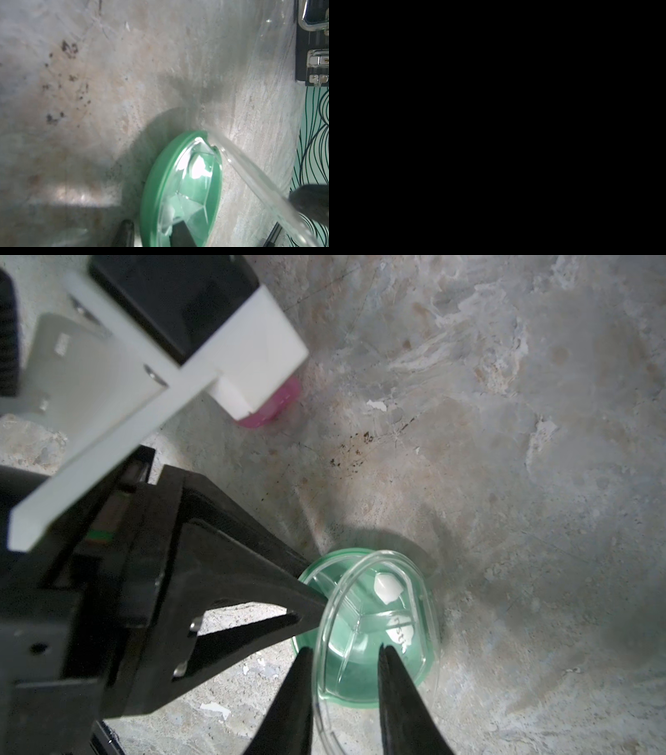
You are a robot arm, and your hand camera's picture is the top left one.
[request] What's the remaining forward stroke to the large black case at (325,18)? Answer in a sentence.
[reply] Counting only the direction the gripper points, the large black case at (325,18) is ahead of the jaw tips by 213 mm.
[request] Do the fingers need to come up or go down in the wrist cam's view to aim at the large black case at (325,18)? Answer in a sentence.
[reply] In the wrist camera image, pointing straight at the large black case at (325,18) requires the gripper to move up.
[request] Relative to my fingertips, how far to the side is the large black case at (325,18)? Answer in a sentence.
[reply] To be in line with the large black case at (325,18), the fingertips should slide 227 mm right.
